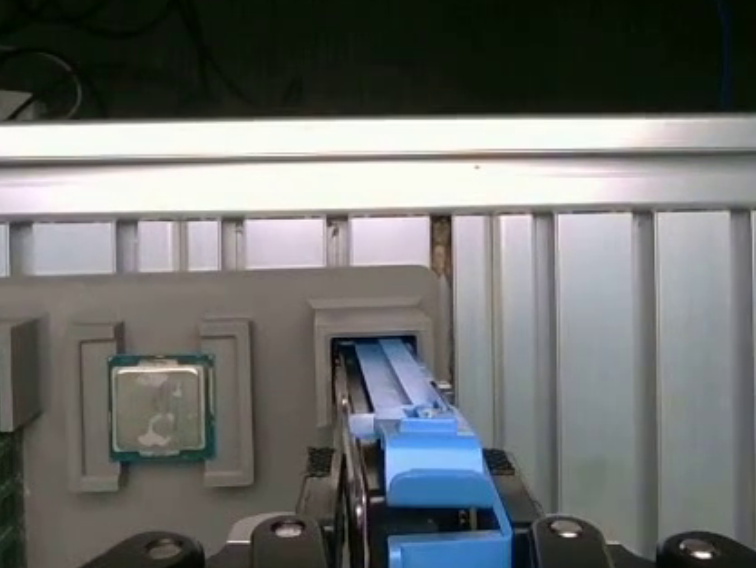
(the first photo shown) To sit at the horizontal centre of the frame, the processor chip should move right.
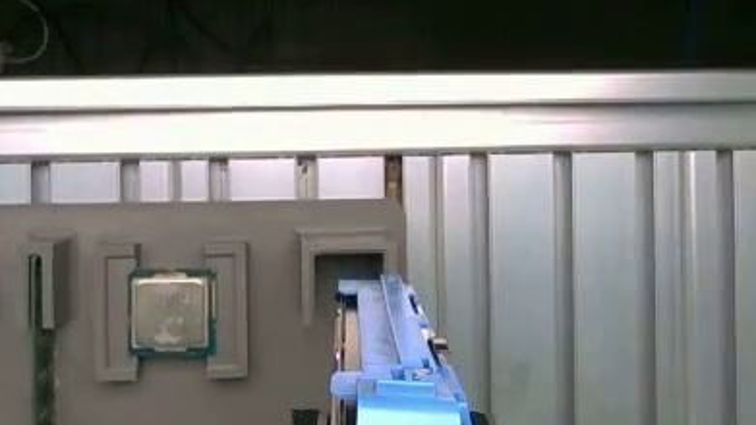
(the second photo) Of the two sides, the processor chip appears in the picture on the left.
